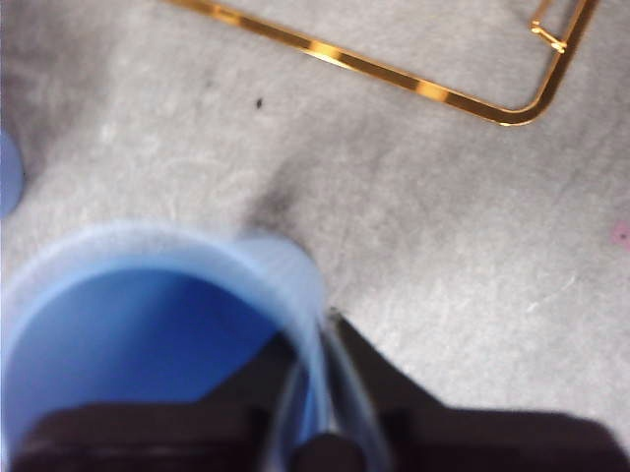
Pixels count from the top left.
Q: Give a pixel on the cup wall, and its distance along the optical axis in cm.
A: (128, 334), 15 cm
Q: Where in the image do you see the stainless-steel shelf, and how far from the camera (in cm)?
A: Not visible.
